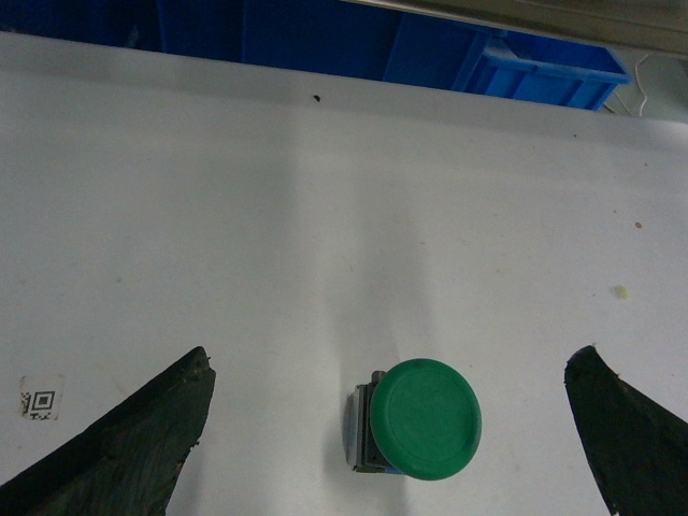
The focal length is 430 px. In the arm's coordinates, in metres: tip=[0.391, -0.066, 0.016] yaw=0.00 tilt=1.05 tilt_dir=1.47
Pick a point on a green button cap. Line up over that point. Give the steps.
Green button cap: at (430, 417)
Where the gripper would land: (329, 437)
Offset right in the image ≈ 0.024 m
Offset up in the image ≈ -0.004 m
Image right, in the arm's axes = (cos(yaw), sin(yaw)) = (cos(0.00), sin(0.00)) = (1.000, 0.000)
Image up, in the arm's axes = (-sin(yaw), cos(yaw)) = (0.000, 1.000)
Move = offset right × image right + offset up × image up = 0.024 × (1.000, 0.000) + (-0.004) × (0.000, 1.000) = (0.024, -0.004) m
Target = tip + move = (0.391, -0.066) + (0.024, -0.004) = (0.415, -0.070) m
Length of the move = √(0.024² + (-0.004)²) = 0.024 m
Lined up to begin with (within 0.02 m)? 0.024 ≥ 0.02, so no
